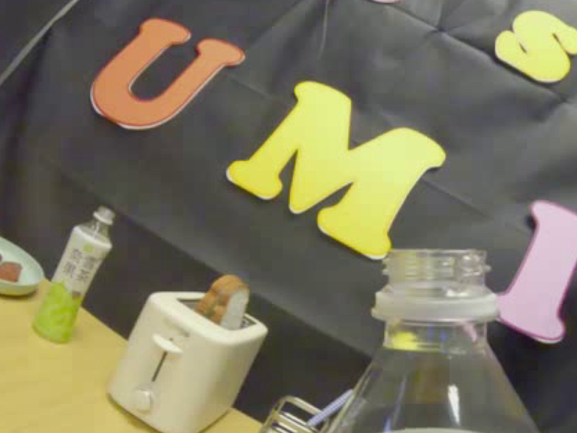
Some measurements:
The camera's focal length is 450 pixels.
How far does the camera sit from the surface at (400, 126)?
a. 490 millimeters b. 847 millimeters
b
Please estimate how far the cream toaster at (181, 361) lies from the surface at (548, 13).
a. 1839 millimeters b. 1169 millimeters
b
The surface at (450, 196) is how far from the camera?
a. 793 millimeters b. 1574 millimeters
a
